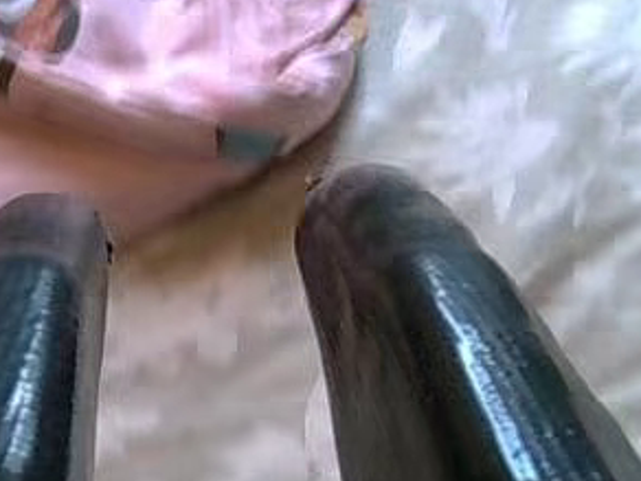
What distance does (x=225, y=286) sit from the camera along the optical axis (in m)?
0.414

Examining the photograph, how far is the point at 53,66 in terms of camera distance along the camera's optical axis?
0.407 metres

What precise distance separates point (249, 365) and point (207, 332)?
1.01 inches

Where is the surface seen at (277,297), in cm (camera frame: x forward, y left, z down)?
(41.2, 2.1, 2.7)

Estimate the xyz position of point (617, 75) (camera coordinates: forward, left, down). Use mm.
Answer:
(489, -152, -85)

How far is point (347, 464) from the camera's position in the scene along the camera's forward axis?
3.66 inches

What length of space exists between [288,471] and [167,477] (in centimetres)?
5.1

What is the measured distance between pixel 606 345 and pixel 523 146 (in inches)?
4.51

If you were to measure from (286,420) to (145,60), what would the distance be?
0.692 feet

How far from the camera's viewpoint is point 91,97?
1.317 feet

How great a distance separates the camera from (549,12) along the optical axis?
20.37 inches

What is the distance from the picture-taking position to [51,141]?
41.3 cm

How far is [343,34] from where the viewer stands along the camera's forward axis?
1.475 ft

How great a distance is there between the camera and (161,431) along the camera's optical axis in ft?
1.226

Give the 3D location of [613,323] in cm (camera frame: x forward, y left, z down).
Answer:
(40.5, -12.6, 3.7)

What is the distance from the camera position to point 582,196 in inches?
17.50
